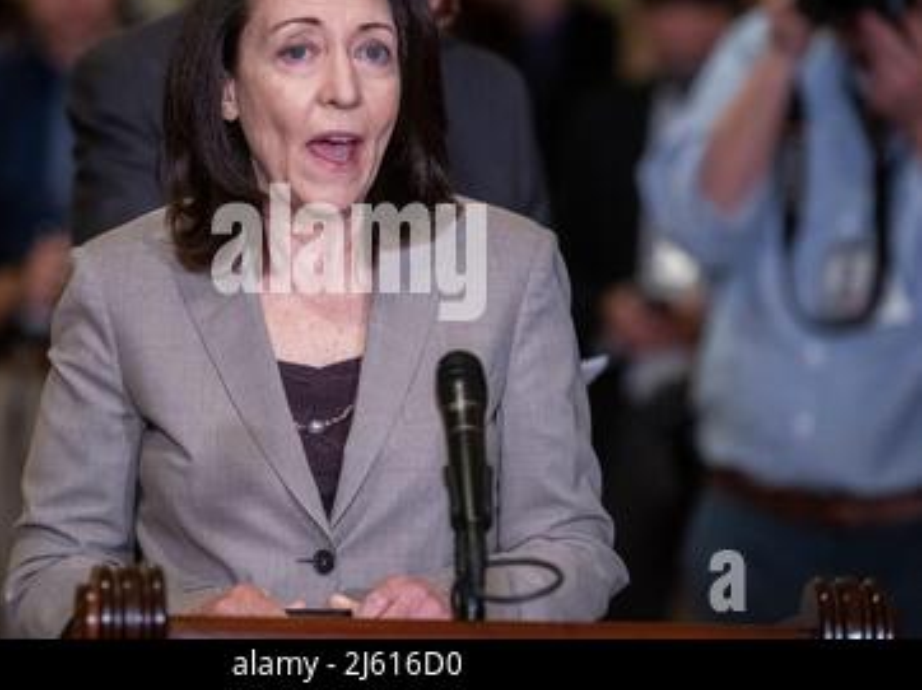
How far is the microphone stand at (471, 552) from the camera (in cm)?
494.9
